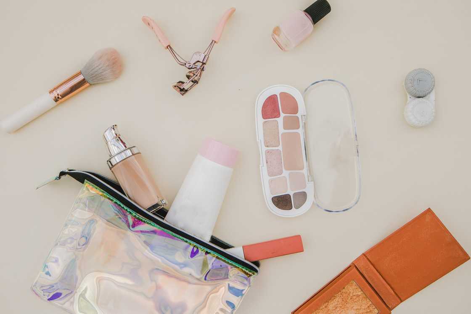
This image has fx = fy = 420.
Estimate the camera's range to the foundation bottle @ (132, 172). Roughly is fine.
17 inches.
From where this photo was taken, how far away is the palette lid @ (332, 145)? Roughly is fine.
18 inches.
Let me know the depth of the white tube @ (204, 189). Roughly is fine.
17 inches.
The surface at (14, 35) — depth? Roughly is fine.
18 inches.
Need depth of the surface at (246, 25) from the camera. Roughly is fine.
18 inches.
